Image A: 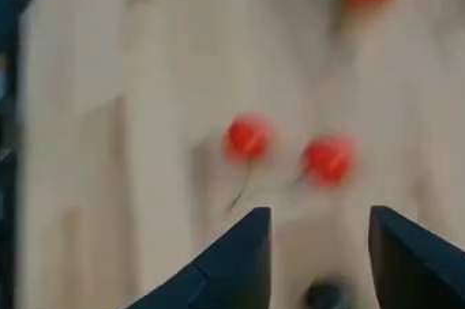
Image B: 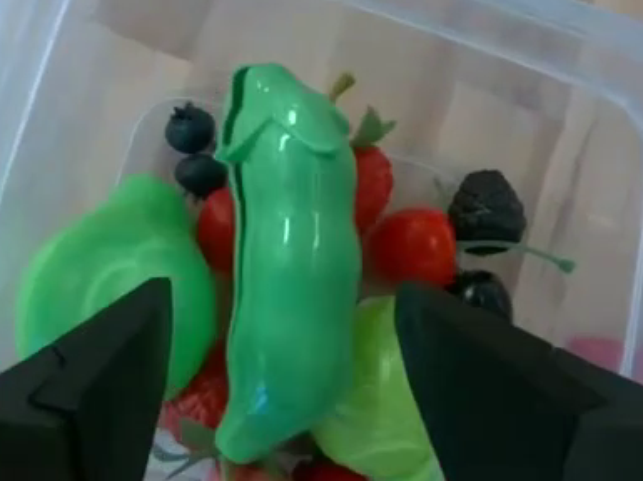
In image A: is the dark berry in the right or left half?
Right
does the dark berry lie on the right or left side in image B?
Left
